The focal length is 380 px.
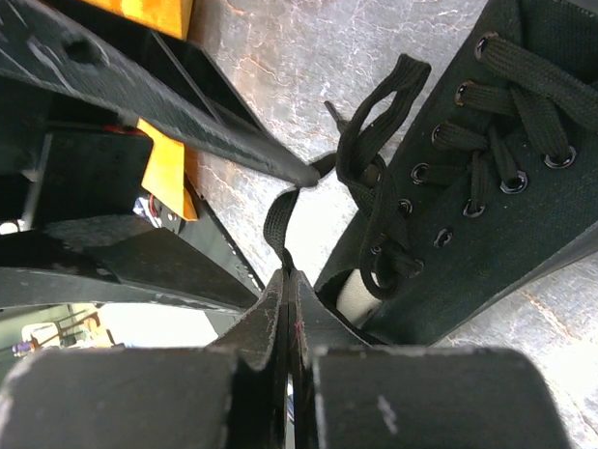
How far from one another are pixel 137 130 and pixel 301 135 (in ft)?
0.428

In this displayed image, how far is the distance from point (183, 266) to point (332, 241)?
0.427 ft

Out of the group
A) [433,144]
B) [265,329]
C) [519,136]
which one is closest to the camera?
[265,329]

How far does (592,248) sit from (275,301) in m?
0.117

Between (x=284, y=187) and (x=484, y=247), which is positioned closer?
(x=484, y=247)

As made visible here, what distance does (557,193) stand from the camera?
0.129 meters

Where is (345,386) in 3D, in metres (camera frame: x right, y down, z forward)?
(0.004, 0.014, 0.032)

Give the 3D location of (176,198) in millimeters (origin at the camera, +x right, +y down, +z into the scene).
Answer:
(-129, -27, 395)

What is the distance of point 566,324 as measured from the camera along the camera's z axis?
0.543 feet

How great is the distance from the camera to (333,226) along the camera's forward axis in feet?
0.866

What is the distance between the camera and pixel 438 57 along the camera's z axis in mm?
188

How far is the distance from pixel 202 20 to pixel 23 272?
11.98 inches

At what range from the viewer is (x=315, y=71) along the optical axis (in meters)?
0.251

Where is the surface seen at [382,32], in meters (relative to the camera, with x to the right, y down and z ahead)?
(0.046, -0.107, 0.208)

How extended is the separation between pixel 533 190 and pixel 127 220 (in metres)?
0.167

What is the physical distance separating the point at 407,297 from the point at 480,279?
0.031 meters

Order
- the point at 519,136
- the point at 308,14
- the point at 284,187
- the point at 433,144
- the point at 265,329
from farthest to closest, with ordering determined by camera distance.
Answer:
the point at 284,187
the point at 308,14
the point at 433,144
the point at 519,136
the point at 265,329

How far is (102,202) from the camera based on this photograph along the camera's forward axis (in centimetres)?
16.6

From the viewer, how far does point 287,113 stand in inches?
11.01

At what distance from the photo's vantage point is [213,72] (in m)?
0.151

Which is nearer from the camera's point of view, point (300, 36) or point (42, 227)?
point (42, 227)

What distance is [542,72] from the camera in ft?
0.374

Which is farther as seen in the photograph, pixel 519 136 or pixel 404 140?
pixel 404 140
